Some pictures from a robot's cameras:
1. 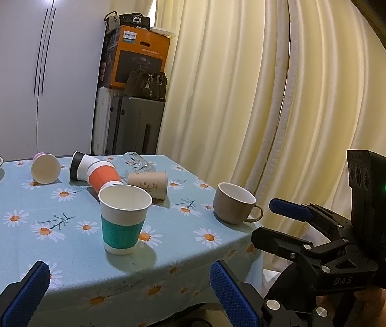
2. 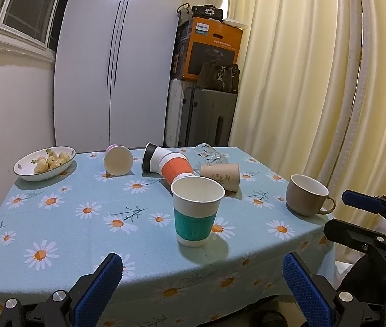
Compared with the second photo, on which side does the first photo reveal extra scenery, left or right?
right
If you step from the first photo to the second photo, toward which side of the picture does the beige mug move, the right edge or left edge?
right edge
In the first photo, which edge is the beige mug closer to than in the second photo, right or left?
left
